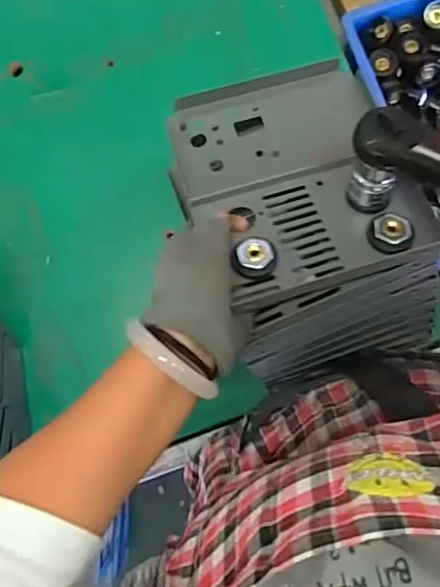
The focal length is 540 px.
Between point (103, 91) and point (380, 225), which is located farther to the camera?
point (103, 91)

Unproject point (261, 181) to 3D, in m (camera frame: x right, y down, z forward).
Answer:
(0.031, -0.084, 0.397)

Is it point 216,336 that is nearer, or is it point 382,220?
point 216,336

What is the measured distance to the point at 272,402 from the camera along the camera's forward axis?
0.44 metres

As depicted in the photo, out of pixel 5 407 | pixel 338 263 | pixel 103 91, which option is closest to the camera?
pixel 338 263

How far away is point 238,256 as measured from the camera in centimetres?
36.2

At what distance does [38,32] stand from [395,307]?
1.622ft

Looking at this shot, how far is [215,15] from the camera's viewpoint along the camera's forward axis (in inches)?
22.45

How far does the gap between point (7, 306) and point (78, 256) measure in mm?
88

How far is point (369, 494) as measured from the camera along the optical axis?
223mm

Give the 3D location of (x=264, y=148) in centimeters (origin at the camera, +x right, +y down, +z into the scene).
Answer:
(3.4, -11.0, 40.0)

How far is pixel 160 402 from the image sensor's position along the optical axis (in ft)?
1.03

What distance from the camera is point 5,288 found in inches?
22.67

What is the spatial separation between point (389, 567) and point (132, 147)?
18.49 inches

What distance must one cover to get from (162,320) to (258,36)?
38.4 cm

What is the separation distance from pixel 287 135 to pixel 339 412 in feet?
0.66

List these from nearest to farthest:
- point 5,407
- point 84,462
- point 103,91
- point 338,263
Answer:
point 84,462, point 338,263, point 5,407, point 103,91

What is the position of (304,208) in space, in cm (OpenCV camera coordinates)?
(6.1, -6.2, 38.6)

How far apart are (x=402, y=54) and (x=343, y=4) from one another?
9.8cm

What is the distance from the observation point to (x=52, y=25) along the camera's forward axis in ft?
1.95

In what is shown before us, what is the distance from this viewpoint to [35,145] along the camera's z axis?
581 millimetres

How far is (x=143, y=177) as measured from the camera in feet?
1.89

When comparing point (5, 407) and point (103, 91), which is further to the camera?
point (103, 91)
